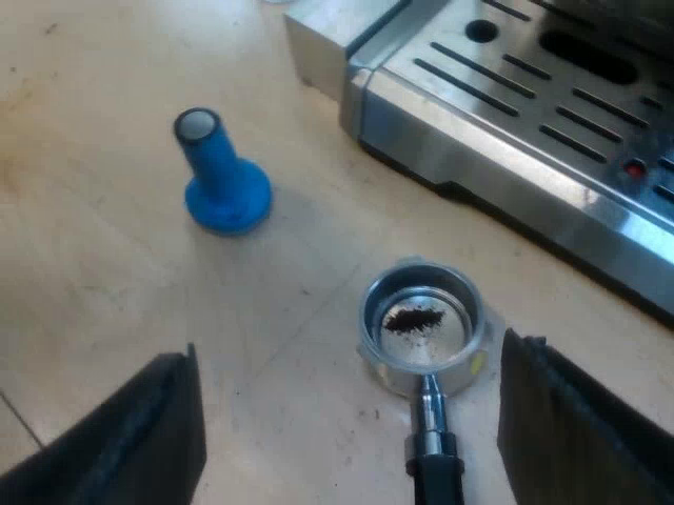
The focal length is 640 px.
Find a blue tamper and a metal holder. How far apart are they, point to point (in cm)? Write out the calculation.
Blue tamper: pixel (219, 177), depth ~ 34.2 cm
Metal holder: pixel (423, 326), depth ~ 31.4 cm
Offset in the image plane ~ 13.0 cm
Depth offset = 34.2 - 31.4 = 2.8 cm
Total distance = sqrt(offset in the image plane**2 + depth offset**2) = sqrt(13.0**2 + 2.8**2) = 13.3 cm
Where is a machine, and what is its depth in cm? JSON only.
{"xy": [326, 37], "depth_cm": 37.7}
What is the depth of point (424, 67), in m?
0.355
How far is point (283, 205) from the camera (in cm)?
38.3
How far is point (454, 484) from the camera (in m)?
0.272
